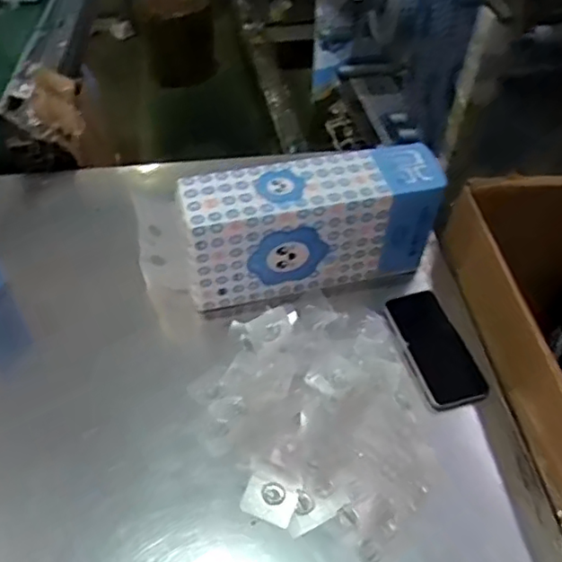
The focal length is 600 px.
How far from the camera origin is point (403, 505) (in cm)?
63.2

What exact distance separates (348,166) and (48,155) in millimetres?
529

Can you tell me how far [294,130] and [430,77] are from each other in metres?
0.58

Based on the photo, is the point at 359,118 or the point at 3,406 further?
the point at 359,118

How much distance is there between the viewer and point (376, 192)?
72.1 cm

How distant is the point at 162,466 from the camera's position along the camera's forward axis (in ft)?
2.17

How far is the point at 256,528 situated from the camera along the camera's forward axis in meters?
0.62

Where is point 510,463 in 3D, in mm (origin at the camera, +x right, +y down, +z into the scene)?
(256, 204, 671)

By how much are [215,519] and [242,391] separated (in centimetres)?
14.5

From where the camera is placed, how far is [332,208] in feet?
2.33

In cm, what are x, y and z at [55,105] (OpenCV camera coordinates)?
(-39.4, -30.6, 104.8)

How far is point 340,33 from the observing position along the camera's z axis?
96.75 inches

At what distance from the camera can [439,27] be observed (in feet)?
4.88

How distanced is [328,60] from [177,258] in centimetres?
200.9

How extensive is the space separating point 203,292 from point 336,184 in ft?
0.71

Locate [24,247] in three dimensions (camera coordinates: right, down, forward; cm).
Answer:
(-43.3, -5.7, 101.6)

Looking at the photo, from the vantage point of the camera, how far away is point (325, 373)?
0.71m

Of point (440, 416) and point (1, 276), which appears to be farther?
point (1, 276)

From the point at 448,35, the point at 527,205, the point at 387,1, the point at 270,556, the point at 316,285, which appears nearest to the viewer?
the point at 270,556

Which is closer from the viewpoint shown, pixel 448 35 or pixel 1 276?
pixel 1 276

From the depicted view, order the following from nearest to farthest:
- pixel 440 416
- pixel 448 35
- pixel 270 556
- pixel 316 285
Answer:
1. pixel 270 556
2. pixel 440 416
3. pixel 316 285
4. pixel 448 35

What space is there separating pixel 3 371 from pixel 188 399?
0.29 meters

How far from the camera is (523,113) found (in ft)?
4.20
